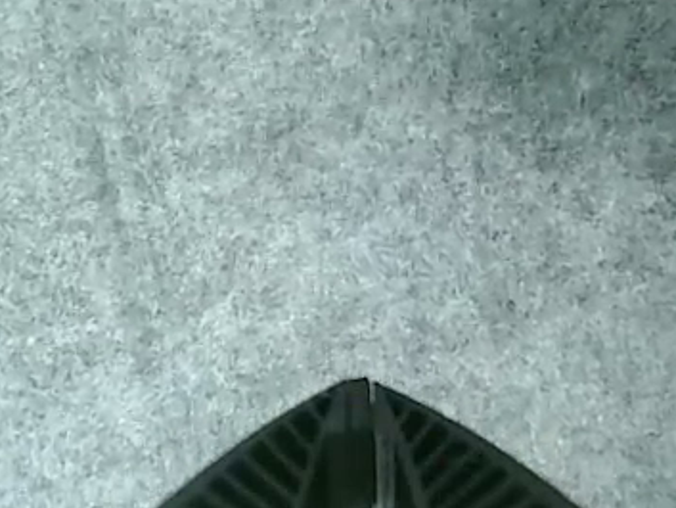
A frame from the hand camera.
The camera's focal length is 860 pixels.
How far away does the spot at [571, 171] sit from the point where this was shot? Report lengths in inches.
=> Around 7.4 inches
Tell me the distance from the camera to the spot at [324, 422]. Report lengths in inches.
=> Around 4.7 inches
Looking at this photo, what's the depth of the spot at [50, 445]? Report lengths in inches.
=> Around 8.8 inches
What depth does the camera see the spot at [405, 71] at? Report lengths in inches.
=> Around 7.4 inches
